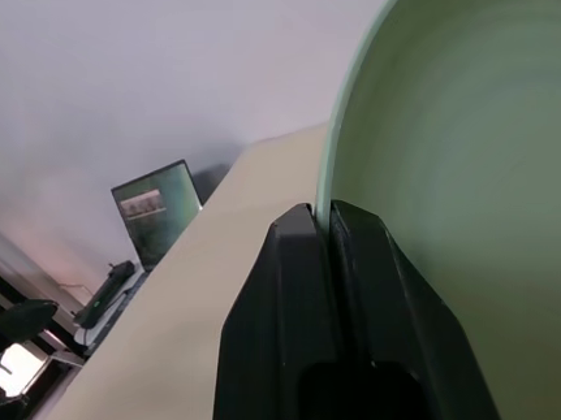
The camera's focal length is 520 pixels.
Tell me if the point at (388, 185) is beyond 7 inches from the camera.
no
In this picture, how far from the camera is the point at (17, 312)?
38.1 centimetres
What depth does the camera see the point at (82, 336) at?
112.0 centimetres
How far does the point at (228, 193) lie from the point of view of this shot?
83.7 centimetres
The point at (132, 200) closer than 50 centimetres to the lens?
no
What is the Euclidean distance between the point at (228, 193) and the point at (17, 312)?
48.0 centimetres
